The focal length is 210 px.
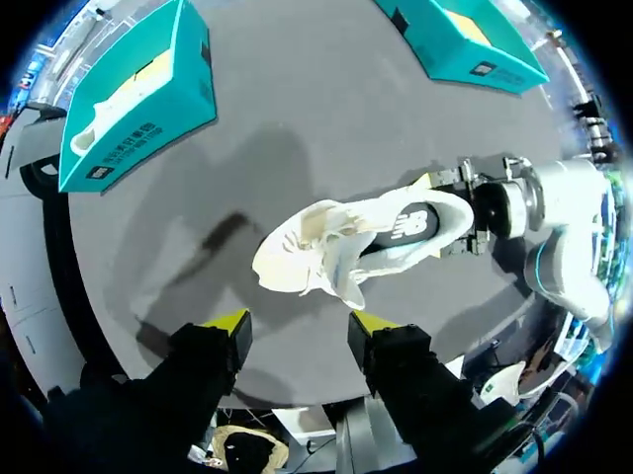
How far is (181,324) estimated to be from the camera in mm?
343

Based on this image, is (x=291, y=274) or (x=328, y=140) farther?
(x=328, y=140)

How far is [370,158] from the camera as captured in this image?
29.4 centimetres

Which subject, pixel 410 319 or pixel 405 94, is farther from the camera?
pixel 410 319

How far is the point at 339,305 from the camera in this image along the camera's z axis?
0.328 m

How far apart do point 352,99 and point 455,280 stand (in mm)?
368

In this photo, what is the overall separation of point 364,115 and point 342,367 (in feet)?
1.484

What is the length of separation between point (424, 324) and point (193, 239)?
1.472 ft

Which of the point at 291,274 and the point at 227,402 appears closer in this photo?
the point at 291,274

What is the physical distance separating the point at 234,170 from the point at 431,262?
358mm

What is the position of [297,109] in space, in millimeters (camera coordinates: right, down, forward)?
(-20, -200, 286)

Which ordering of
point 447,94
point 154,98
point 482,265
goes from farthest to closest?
point 482,265, point 447,94, point 154,98

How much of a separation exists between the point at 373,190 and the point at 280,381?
405mm

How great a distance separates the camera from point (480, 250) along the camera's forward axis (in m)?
0.215

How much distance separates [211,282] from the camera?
32.8cm

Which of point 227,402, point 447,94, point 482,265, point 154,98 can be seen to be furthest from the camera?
point 227,402

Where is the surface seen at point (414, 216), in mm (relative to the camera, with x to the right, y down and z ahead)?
(145, -27, 263)

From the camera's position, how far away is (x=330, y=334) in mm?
335

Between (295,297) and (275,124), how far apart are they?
277 millimetres

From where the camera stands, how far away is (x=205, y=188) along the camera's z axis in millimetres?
307

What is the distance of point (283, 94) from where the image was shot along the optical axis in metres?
0.282

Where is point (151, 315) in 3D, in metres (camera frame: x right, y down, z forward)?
(-0.353, 0.178, 0.345)

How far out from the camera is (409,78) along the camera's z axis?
26.6 cm
